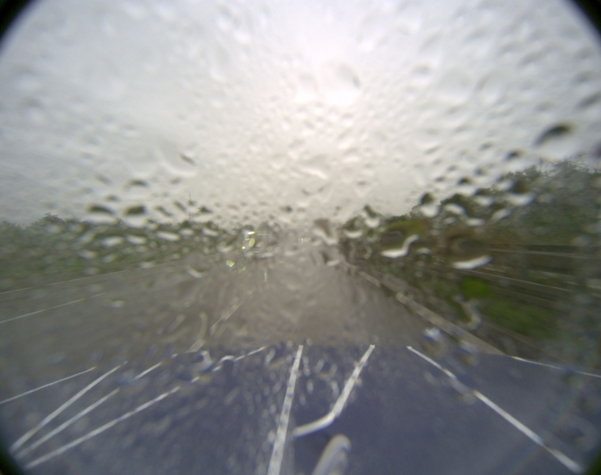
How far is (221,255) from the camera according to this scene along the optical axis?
23153 mm

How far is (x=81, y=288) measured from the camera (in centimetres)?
816

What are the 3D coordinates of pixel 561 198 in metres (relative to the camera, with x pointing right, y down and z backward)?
(31.53, -4.98, -25.66)

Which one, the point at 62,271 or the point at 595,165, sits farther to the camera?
the point at 595,165

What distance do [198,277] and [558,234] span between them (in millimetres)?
34511

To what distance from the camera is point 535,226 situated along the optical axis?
24905 millimetres

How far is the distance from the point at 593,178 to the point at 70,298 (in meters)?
48.3

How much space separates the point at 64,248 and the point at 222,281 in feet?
52.8

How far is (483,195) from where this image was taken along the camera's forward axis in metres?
37.6

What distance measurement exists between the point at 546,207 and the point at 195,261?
4268 cm

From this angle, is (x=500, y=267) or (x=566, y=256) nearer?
(x=500, y=267)

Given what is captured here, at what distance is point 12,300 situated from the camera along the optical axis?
21.8 feet

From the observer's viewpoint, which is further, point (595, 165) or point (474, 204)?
point (474, 204)

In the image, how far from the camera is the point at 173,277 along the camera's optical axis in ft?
29.4

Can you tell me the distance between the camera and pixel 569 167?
90.0 ft

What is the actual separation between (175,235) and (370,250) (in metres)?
32.6

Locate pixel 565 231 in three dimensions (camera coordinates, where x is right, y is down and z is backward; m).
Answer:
(27.50, -0.88, -22.03)

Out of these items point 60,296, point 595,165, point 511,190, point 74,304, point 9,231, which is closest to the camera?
point 74,304

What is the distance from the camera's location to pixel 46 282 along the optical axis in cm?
1325

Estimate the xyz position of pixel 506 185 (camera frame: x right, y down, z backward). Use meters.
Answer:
(31.95, -8.50, -32.97)

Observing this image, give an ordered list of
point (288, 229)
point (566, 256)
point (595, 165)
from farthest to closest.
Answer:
point (595, 165)
point (288, 229)
point (566, 256)

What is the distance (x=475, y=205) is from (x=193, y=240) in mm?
54608

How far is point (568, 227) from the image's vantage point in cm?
2188
